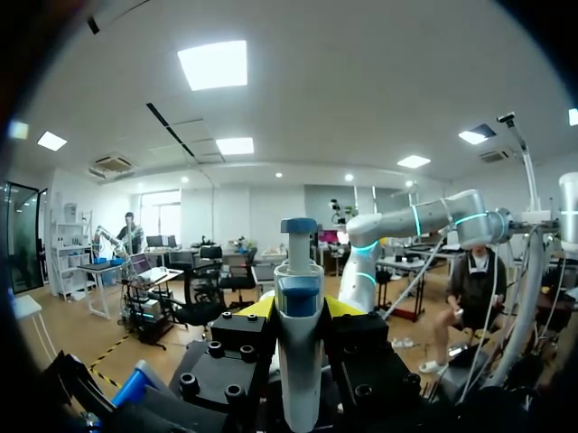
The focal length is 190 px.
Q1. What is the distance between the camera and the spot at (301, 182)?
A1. 542.2 cm.

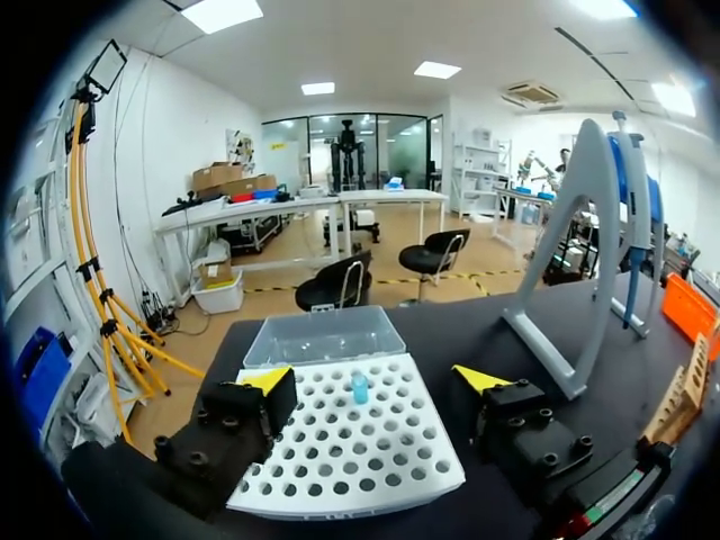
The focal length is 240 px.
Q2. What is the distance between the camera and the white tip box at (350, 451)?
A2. 10.2 cm.

